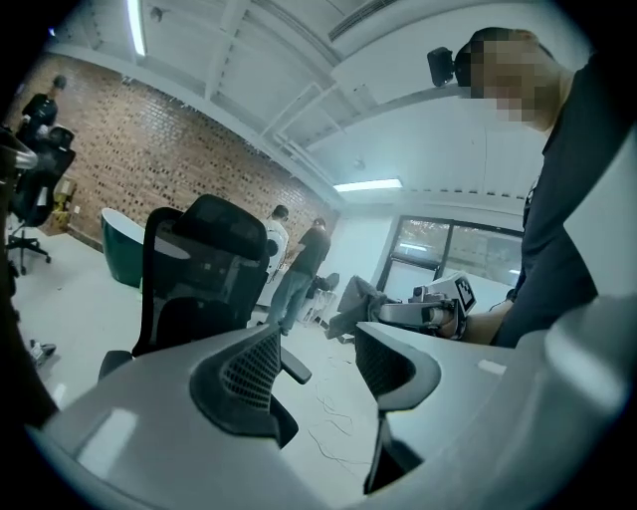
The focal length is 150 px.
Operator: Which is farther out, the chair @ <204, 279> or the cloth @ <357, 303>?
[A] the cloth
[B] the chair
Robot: [B]
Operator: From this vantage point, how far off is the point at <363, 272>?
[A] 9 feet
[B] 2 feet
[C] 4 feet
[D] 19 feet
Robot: [A]
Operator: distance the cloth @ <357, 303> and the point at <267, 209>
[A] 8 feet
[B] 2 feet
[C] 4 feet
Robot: [A]
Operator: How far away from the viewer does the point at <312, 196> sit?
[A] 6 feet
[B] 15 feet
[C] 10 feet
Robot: [C]
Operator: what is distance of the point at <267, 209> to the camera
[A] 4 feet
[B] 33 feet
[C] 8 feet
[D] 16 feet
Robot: [C]
